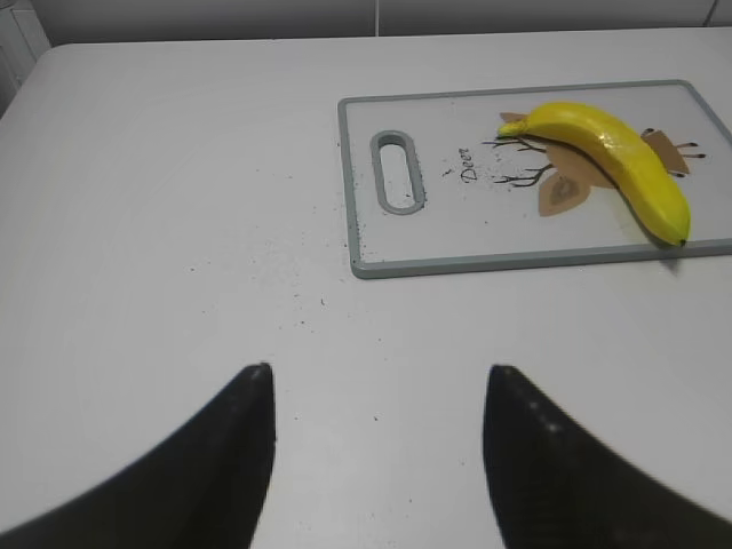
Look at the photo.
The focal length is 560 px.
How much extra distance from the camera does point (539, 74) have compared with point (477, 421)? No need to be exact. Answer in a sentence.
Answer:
In this image, point (539, 74) is behind point (477, 421) by roughly 25 cm.
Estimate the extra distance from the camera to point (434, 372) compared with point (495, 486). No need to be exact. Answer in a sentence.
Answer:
The depth offset of point (434, 372) relative to point (495, 486) is 27 cm.
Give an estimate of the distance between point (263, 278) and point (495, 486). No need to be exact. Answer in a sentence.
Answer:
The distance from point (263, 278) to point (495, 486) is 34 cm.
